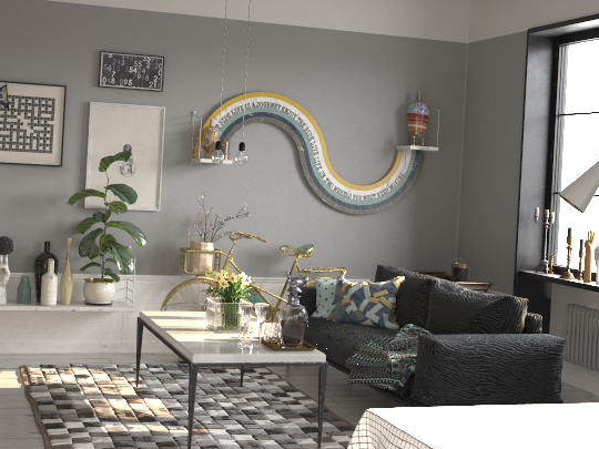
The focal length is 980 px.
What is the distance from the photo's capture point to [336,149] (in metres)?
8.00

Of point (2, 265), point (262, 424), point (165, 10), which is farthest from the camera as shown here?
point (165, 10)

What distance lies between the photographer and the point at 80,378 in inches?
254

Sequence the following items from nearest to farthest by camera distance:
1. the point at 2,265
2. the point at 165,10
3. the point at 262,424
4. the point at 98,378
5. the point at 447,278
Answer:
1. the point at 262,424
2. the point at 98,378
3. the point at 2,265
4. the point at 165,10
5. the point at 447,278

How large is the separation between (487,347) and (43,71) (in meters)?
3.84

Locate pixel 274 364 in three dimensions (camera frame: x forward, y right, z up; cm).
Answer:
(505, -13, -71)

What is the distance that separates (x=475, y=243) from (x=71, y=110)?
3.43m

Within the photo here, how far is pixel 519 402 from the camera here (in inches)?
219

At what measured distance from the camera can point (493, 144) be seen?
7933 mm

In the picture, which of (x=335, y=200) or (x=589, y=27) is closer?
(x=589, y=27)

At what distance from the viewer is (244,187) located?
25.5 ft

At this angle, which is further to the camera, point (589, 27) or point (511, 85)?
point (511, 85)

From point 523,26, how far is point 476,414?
5.31 m

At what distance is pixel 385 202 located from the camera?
321 inches

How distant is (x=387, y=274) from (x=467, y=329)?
1325 millimetres

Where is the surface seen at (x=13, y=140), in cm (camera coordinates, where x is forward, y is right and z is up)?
(711, -210, 62)

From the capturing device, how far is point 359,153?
8081 millimetres

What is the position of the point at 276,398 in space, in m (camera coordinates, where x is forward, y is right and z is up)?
(6.22, -0.15, -1.09)

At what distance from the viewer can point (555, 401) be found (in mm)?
5643

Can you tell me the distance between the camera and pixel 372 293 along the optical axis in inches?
271

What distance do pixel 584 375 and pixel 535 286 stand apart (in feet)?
2.45

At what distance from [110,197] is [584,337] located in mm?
3599

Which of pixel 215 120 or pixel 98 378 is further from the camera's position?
pixel 215 120
